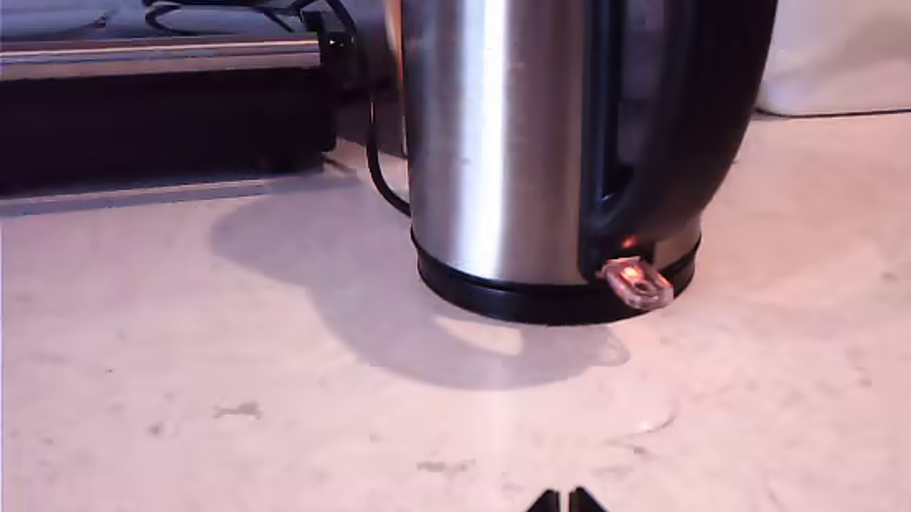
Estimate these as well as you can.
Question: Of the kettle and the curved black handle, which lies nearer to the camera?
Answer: the curved black handle

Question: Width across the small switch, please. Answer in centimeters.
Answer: 2.0 centimeters

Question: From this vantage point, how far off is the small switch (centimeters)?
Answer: 31.6 centimeters

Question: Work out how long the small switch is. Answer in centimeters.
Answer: 2.9 centimeters

